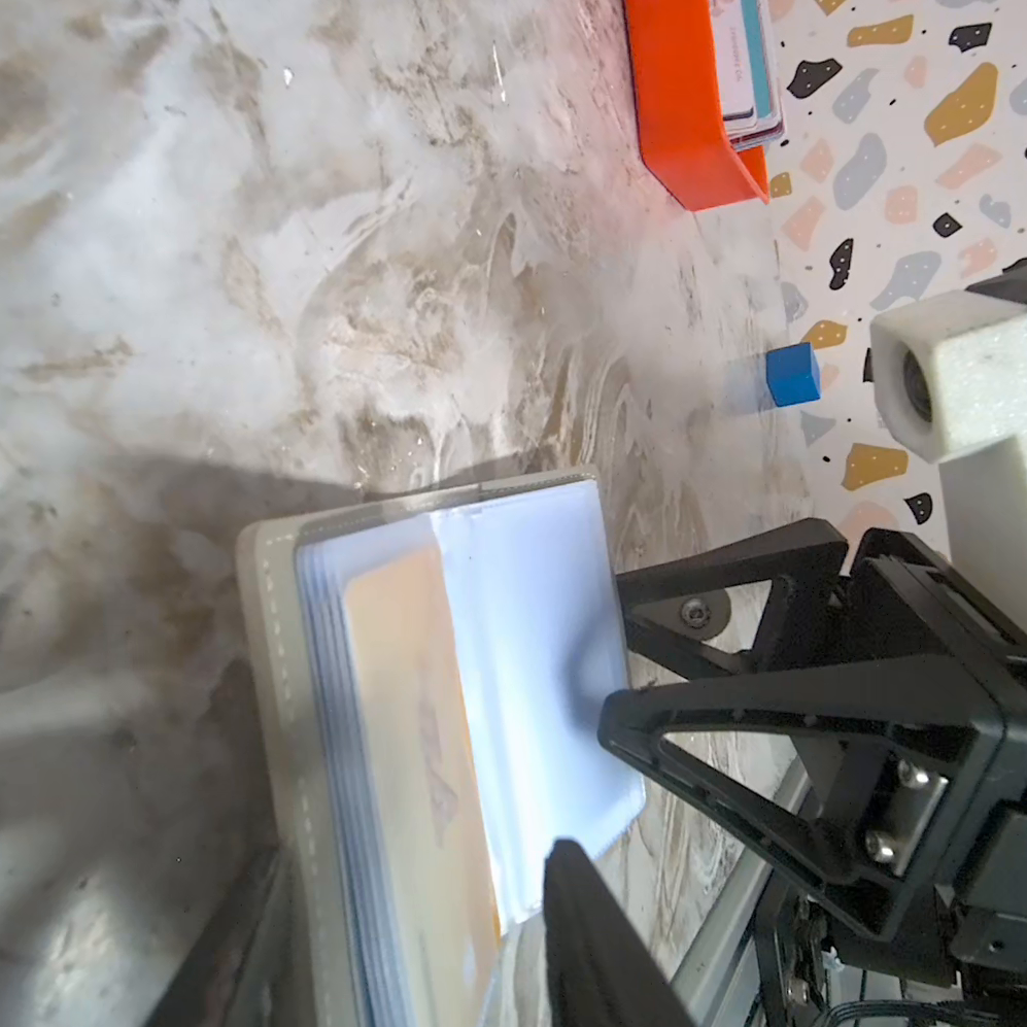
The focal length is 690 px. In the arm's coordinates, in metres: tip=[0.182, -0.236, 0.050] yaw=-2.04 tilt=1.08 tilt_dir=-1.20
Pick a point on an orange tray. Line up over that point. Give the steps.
Orange tray: pixel (707, 173)
Where the gripper would land: (315, 876)
Offset right in the image ~ 0.250 m
Offset up in the image ~ 0.261 m
Image right, in the arm's axes = (cos(yaw), sin(yaw)) = (cos(-2.04), sin(-2.04)) = (-0.452, -0.892)
Image up, in the arm's axes = (-sin(yaw), cos(yaw)) = (0.892, -0.452)
Move = offset right * image right + offset up * image up = 0.250 * (-0.452, -0.892) + 0.261 * (0.892, -0.452) = (0.120, -0.341) m
New position = tip + move = (0.182, -0.236) + (0.120, -0.341) = (0.302, -0.577) m
Distance to move = sqrt(0.120**2 + (-0.341)**2) = 0.361 m
Already lined up (within 0.02 m)? 0.361 >= 0.02, so no
